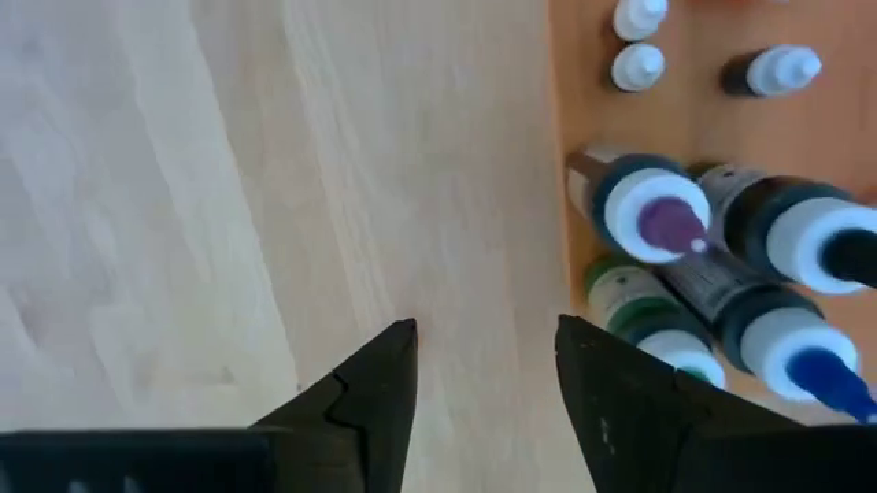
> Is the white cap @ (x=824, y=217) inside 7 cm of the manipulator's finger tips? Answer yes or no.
No
